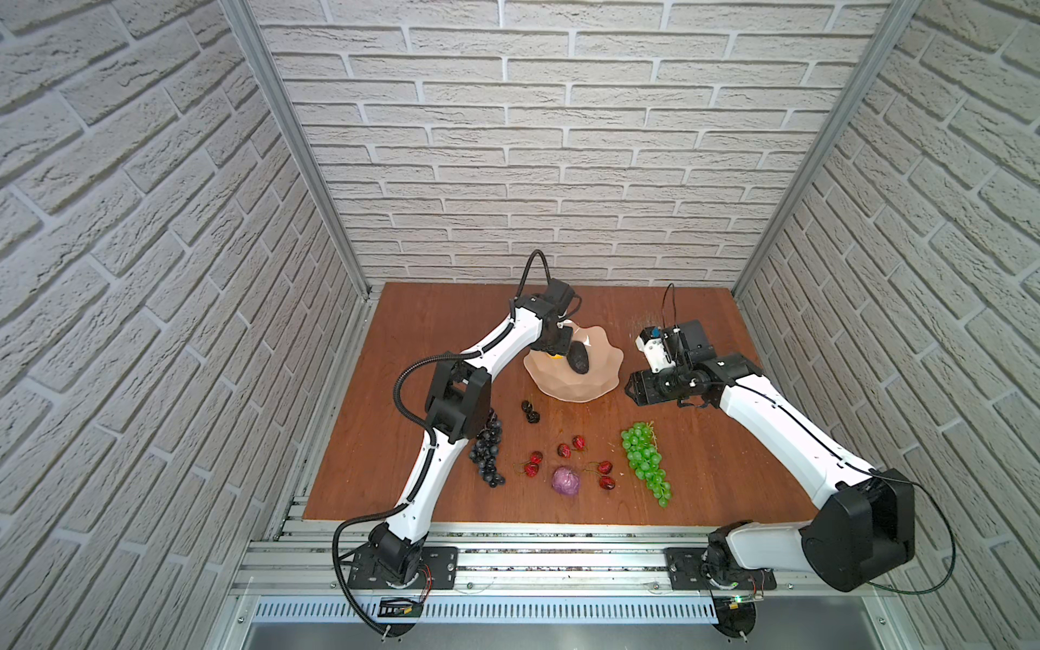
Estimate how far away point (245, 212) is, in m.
0.751
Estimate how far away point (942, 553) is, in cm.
65.2
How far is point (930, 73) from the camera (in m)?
0.678
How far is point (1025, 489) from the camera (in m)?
0.537
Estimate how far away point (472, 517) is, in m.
0.817
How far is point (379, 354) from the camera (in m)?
1.086
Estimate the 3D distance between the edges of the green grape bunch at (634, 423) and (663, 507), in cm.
18.1
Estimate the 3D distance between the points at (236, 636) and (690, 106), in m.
1.366
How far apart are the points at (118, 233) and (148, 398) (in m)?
0.228
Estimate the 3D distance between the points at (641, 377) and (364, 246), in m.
0.878
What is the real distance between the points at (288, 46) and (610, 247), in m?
0.875
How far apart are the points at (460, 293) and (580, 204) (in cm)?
45.6
